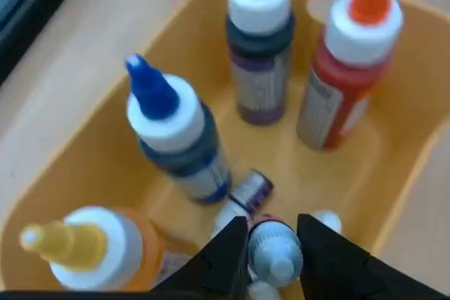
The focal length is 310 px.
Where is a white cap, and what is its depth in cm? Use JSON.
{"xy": [257, 15], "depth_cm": 12.9}
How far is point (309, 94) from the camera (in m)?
0.163
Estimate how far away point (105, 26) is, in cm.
25.7
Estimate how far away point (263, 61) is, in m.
0.151
